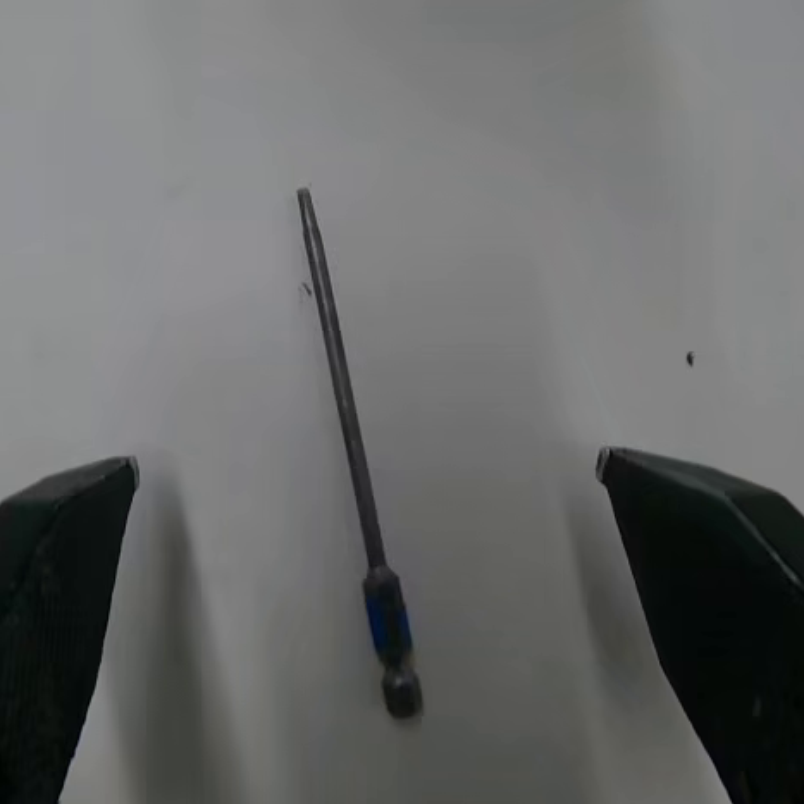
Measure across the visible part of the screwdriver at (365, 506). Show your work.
Physical span: about 9.6 cm
Edge pixels: (302, 188), (407, 716)
Span in pixels = sqrt((407 - 302)^2 + (716 - 188)^2) = 538 px
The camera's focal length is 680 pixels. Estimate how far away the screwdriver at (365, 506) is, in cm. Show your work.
Depth = focal length * physical span / span in pixels = 680 * 9.6 / 538 = 12.1 cm
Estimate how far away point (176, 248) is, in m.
0.126
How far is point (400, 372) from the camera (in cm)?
12.5
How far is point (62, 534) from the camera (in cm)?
7.4
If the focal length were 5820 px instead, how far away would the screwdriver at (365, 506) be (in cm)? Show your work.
Depth = focal length * physical span / span in pixels = 5820 * 9.6 / 538 = 103.9 cm
